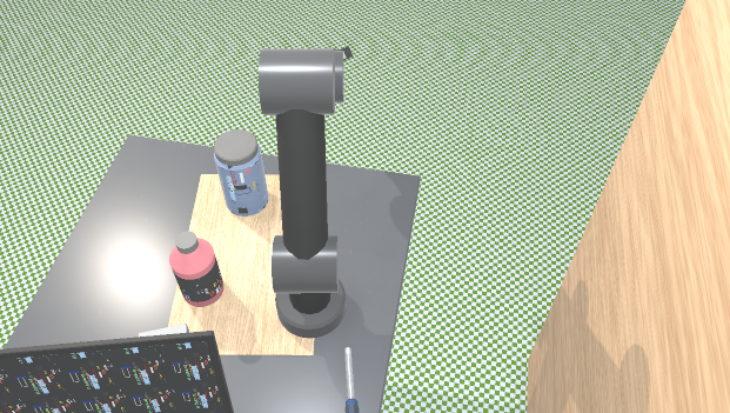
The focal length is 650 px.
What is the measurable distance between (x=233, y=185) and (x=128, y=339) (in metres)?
0.343

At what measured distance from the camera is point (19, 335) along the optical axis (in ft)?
3.161

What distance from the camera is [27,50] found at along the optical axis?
7.783 ft

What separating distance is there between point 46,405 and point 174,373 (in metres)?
0.166

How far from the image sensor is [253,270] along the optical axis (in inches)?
40.69

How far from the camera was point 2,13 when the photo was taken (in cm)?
251.1

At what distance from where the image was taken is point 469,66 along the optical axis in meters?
2.321

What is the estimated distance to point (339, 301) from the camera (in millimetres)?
959

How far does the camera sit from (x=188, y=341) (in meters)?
0.751

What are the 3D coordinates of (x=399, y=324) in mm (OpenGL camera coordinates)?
(87, -301, -1690)

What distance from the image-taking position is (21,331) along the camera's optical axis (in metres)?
0.968

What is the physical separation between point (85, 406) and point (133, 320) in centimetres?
18.7

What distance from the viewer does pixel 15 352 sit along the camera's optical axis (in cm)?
73.4

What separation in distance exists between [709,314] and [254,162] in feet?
2.129

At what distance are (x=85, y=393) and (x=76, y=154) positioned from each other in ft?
4.714

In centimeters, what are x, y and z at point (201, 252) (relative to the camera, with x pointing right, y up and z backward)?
(-23.1, -6.5, -92.4)

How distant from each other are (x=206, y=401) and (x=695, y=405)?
554 mm

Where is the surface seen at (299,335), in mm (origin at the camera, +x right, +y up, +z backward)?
(-96, -188, -957)
